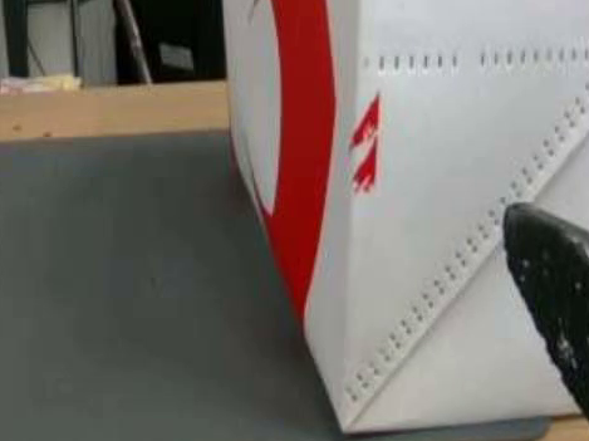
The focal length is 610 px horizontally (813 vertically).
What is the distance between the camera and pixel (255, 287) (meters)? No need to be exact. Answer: around 0.31 m
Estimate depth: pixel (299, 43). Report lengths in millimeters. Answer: around 228 mm
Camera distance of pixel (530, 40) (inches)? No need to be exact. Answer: around 8 in
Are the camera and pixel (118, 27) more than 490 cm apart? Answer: nope
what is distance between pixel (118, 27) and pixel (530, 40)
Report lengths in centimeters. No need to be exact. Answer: around 261 cm
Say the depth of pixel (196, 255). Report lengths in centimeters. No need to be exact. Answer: around 34 cm
